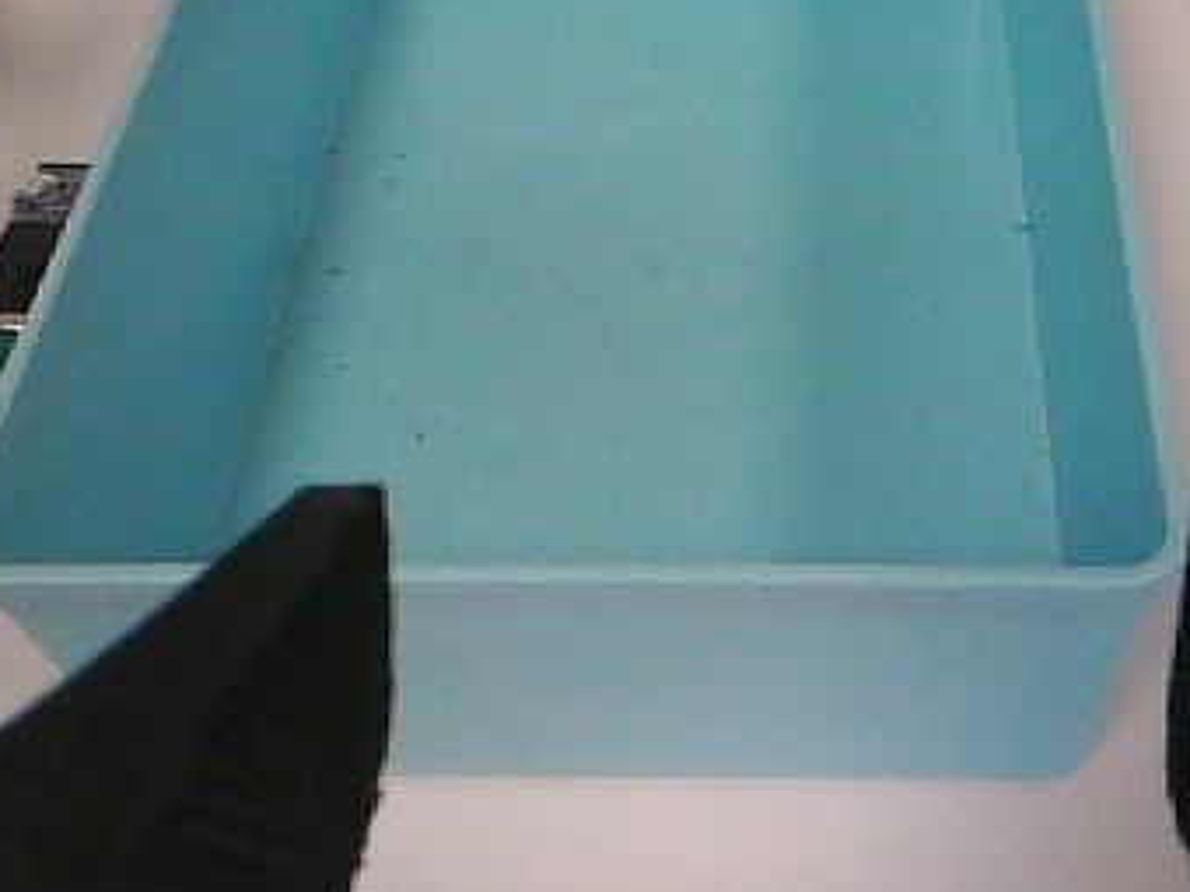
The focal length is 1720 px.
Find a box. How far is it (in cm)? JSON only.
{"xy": [607, 169], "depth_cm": 53.2}
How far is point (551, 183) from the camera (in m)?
0.527
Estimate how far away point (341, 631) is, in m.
0.102
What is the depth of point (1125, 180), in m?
0.388
